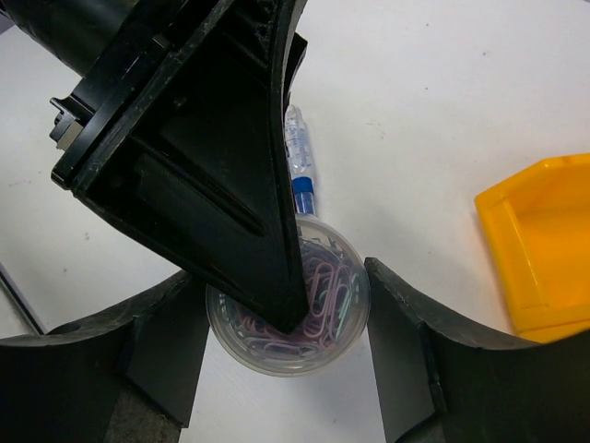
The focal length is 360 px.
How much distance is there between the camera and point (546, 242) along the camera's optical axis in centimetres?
33.0

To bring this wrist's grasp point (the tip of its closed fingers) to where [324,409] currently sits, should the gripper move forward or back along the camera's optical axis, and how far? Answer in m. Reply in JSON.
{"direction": "forward", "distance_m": 0.147}

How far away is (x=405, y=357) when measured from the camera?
0.288ft

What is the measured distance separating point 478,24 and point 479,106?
0.132m

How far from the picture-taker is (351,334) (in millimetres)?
125

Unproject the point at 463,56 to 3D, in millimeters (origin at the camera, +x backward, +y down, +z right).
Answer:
(-432, -195, 193)

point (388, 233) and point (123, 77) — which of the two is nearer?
point (123, 77)

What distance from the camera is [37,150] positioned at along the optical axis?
1.447 feet

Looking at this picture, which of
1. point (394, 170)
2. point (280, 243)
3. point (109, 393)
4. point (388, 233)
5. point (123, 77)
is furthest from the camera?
point (394, 170)

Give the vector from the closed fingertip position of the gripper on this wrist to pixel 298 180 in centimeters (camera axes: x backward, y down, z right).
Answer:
(-20.9, -5.7, 0.1)

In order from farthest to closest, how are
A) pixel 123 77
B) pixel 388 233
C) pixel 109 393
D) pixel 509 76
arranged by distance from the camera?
pixel 509 76, pixel 388 233, pixel 123 77, pixel 109 393

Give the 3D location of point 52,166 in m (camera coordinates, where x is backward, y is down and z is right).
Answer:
(-0.429, -0.063, -0.301)

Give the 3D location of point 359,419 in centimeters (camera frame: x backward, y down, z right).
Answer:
(-29.1, 16.2, 4.5)

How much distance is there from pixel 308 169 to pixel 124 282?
216mm

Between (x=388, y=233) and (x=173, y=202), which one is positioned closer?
(x=173, y=202)

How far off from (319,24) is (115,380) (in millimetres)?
504

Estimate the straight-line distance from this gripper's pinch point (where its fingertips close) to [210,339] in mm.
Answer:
216

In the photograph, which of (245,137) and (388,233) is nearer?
(245,137)

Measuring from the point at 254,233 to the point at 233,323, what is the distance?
1.39 inches

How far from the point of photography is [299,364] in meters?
0.123

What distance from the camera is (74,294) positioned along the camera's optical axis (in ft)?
1.183

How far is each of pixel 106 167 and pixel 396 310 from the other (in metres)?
0.087

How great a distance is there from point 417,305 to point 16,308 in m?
0.420

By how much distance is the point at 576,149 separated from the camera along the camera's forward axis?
1.204ft

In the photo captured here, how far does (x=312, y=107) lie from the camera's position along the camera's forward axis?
0.423 m

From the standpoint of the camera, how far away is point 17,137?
0.454 meters

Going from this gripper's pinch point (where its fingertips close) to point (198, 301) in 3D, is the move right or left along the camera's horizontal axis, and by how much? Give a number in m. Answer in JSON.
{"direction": "left", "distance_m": 0.030}
